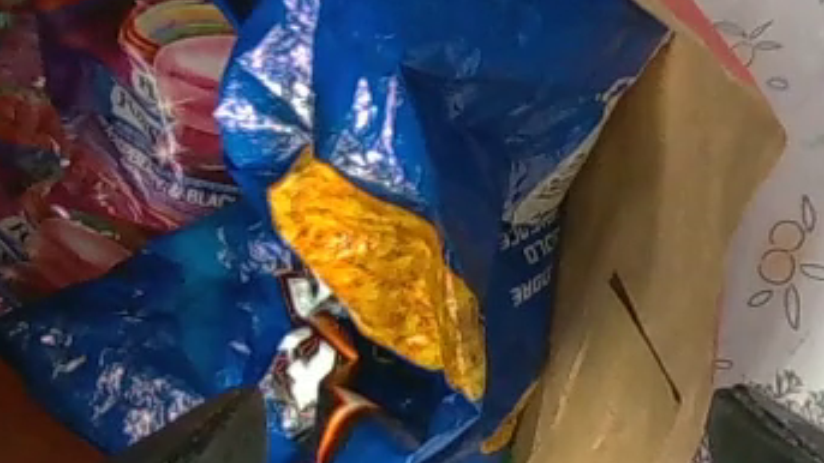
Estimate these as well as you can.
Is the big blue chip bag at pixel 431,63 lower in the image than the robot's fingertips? No.
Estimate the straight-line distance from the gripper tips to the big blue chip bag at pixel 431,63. 5.8 cm.
